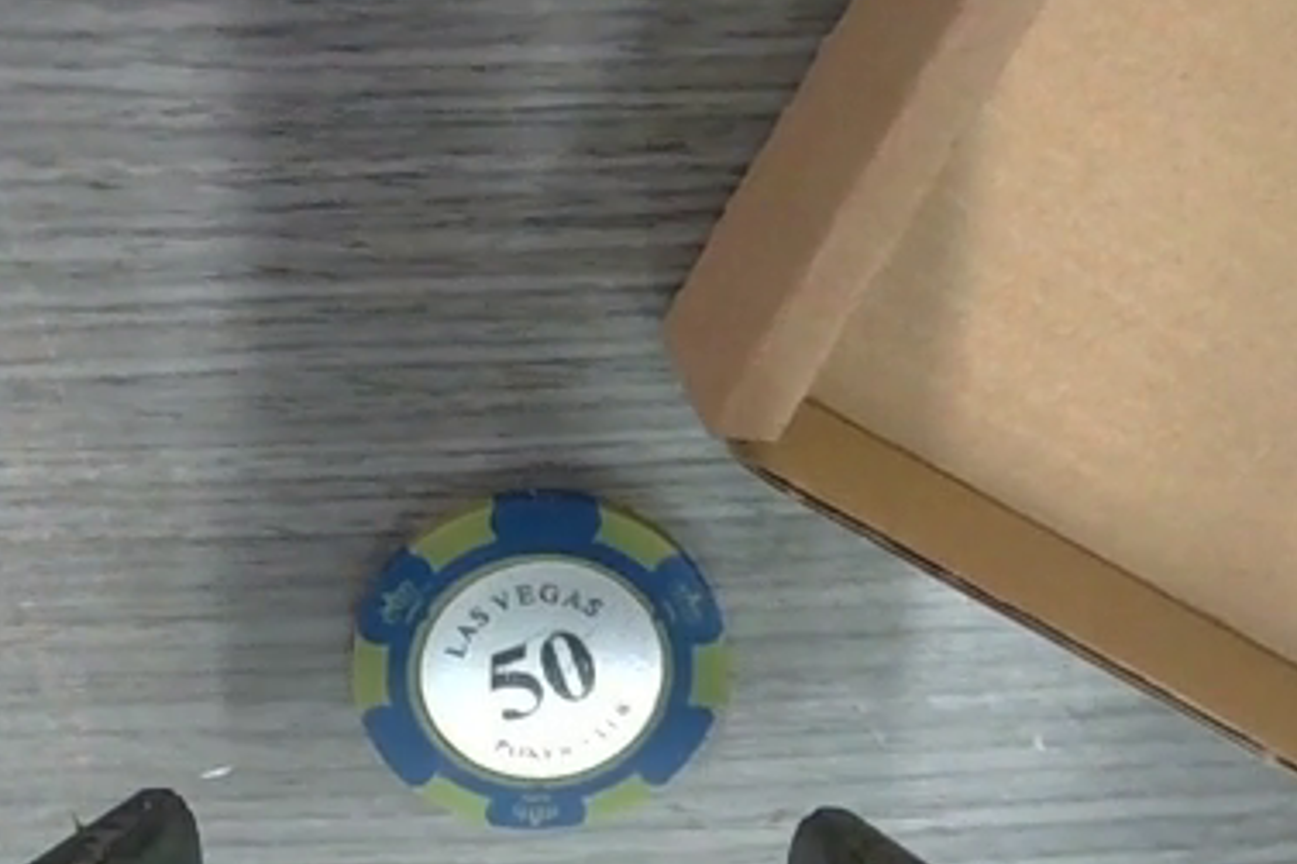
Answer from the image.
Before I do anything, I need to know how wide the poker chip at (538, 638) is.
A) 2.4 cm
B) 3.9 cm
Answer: B
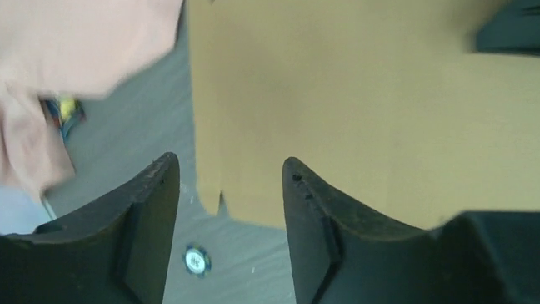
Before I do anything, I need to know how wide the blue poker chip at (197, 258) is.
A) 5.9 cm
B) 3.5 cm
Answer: B
